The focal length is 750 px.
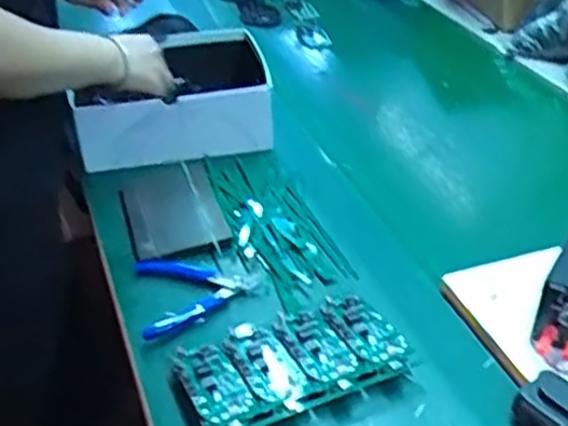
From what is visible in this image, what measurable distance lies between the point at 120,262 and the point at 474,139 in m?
0.748

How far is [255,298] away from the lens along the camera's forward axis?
735 mm

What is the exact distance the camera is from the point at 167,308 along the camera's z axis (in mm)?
718

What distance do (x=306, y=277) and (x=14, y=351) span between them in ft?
1.952

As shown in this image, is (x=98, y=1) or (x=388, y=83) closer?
(x=98, y=1)

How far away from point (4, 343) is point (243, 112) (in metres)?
0.533

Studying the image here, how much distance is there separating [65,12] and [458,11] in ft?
2.762

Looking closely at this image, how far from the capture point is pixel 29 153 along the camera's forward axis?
3.192 ft

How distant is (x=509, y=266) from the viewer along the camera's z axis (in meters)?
0.748

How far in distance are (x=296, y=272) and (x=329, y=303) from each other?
74mm

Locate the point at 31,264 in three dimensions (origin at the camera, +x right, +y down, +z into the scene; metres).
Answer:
(-0.386, 0.079, 1.133)

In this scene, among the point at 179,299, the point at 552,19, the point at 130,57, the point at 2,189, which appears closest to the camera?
the point at 179,299

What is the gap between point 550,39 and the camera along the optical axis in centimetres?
117.5

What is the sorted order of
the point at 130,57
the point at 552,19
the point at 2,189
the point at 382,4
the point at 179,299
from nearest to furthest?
the point at 179,299 → the point at 130,57 → the point at 2,189 → the point at 552,19 → the point at 382,4

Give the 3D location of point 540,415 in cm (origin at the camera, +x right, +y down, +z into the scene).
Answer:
(19.8, 15.7, 57.8)

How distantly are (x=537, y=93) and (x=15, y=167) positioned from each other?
802mm

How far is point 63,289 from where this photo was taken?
45.02 inches

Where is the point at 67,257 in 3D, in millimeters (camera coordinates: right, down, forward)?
(-332, 68, 1136)

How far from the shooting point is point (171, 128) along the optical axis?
0.913m

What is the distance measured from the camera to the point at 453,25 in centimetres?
153.7

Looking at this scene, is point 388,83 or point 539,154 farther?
point 388,83

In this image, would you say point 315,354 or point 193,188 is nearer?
point 315,354

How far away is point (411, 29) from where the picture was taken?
1529 mm
